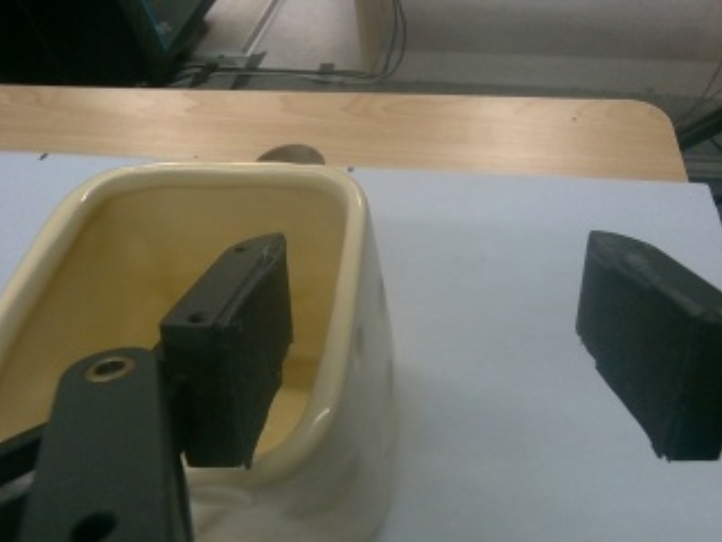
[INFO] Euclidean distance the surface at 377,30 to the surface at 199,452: 161.2cm
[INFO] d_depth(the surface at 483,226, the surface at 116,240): 10.3cm
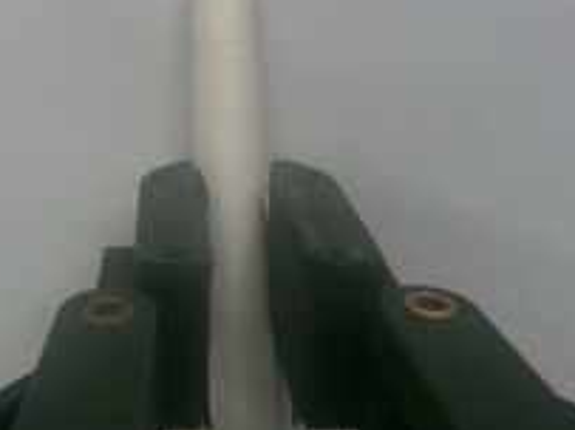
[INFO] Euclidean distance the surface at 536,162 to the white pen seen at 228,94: 6.3cm
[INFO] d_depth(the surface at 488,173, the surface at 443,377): 6.0cm
